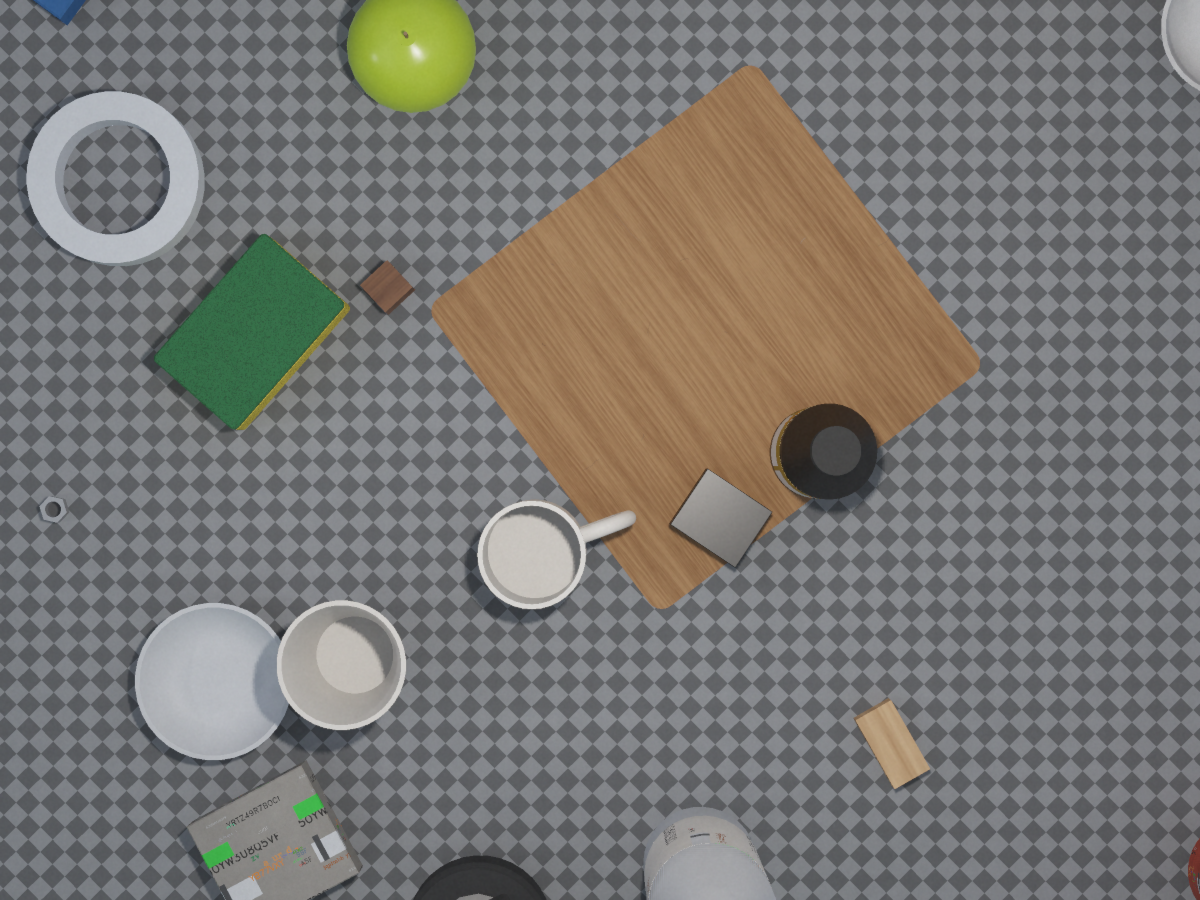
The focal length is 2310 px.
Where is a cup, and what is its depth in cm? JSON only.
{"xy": [341, 665], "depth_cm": 153.8}
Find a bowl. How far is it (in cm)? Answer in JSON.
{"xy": [211, 681], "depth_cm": 153.8}
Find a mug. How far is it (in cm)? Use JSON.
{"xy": [538, 551], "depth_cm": 153.8}
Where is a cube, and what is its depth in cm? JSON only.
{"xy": [387, 287], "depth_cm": 152.0}
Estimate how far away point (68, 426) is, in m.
1.544
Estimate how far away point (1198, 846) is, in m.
1.527
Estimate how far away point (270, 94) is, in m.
1.546
